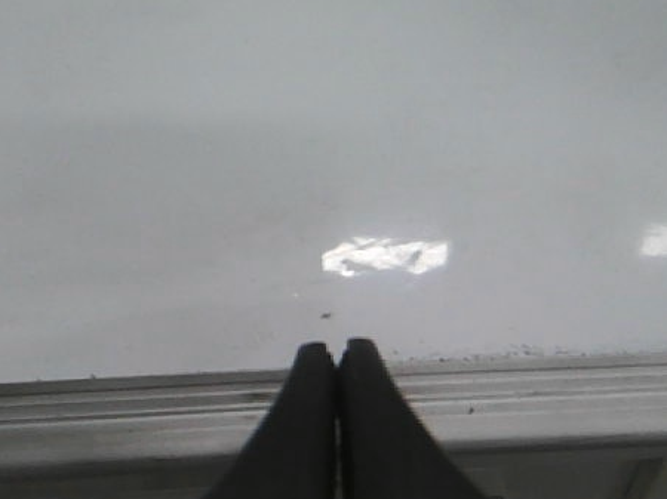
### How much distance separates the camera from point 624,373 (m)? Return JSON.
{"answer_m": 0.168}

### how far away is point 452,166 from the camera in this shot
I need it in m. Return JSON.
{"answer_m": 0.166}

### What distance is point 480,310 from the camera at (m)? Return JSON.
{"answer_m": 0.168}

### Point 451,498 — depth (m)? Return JSON.
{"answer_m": 0.073}

### If I'm looking through this camera, how far away is point 534,367 (m)? Return JSON.
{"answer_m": 0.169}

### Point 562,49 from point 451,498, distance (m)? Return JSON.
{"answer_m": 0.125}

### Depth to point 562,49, please. I need it in m. Return JSON.
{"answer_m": 0.167}

### How far is point 15,0 from me, looking through this camera (m)? Return JSON.
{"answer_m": 0.158}

